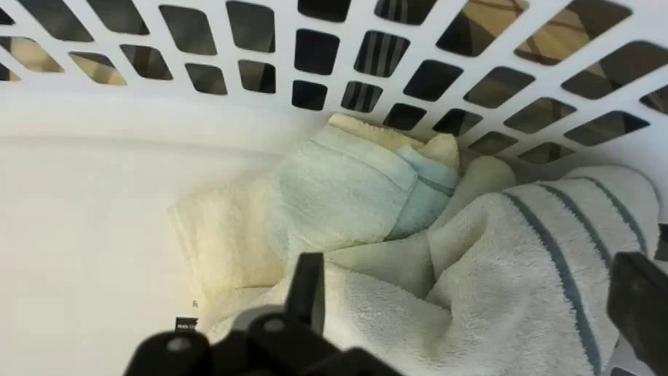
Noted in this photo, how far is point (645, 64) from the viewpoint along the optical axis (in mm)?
225

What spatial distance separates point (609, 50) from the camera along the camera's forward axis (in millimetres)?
217

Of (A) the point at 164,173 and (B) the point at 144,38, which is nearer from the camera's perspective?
(B) the point at 144,38

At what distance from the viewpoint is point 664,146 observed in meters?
0.270

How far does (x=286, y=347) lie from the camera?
107mm

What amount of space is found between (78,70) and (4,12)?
6.3cm

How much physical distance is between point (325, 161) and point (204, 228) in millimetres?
102

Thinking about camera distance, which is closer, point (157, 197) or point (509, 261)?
point (509, 261)

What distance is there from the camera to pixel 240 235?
0.390 m

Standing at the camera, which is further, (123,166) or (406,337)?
(123,166)

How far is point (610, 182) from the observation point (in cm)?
29.4

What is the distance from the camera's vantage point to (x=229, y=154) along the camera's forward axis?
403 mm

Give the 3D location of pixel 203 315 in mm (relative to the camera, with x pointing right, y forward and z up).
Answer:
(-95, 396, -94)

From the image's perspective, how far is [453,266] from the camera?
12.02 inches

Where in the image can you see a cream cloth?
[236,228]

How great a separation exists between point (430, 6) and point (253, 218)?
215mm

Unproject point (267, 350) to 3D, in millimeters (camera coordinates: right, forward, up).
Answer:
(-13, 107, -32)

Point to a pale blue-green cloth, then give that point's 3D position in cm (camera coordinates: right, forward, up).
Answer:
(352, 192), at (1.2, 34.6, -0.3)

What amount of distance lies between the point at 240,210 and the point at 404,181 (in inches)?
4.97
